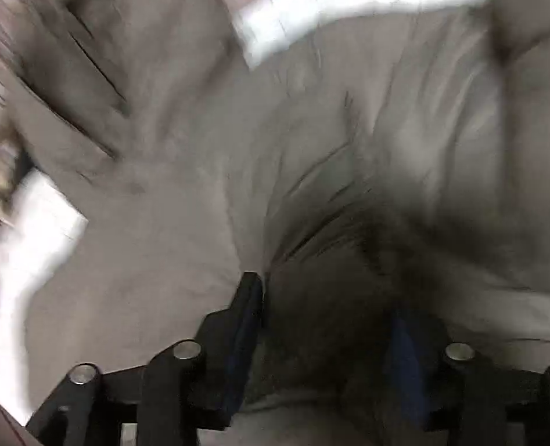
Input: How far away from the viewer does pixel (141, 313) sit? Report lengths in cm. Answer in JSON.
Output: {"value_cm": 23.1}
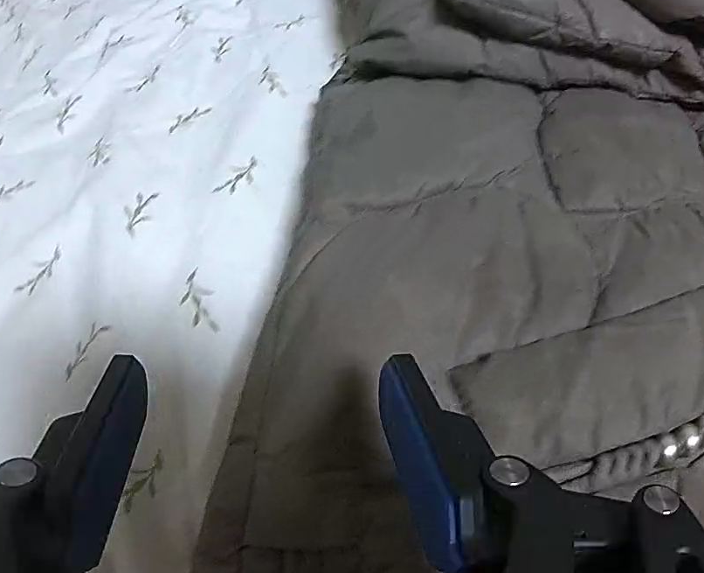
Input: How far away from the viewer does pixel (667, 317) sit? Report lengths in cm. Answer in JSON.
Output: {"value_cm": 16.6}
